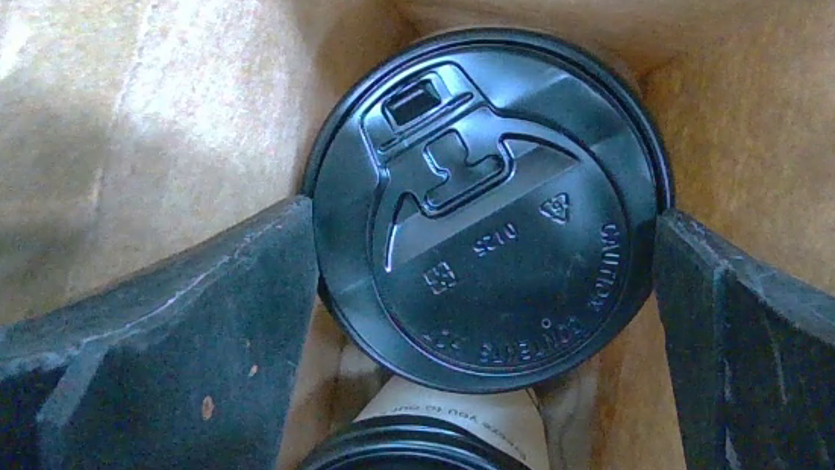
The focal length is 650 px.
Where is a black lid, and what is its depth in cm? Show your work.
Position in the image: (488, 178)
Edge pixels: (464, 32), (518, 387)
Span in pixels = sqrt((518 - 464)^2 + (387 - 32)^2) = 359 px
Actual span ≈ 7.7 cm
Distance from the camera = focal length * actual span / span in pixels = 650 * 7.7 / 359 = 13.9 cm
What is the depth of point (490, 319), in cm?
14.0
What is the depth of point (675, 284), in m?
0.096
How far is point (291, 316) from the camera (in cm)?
9.6
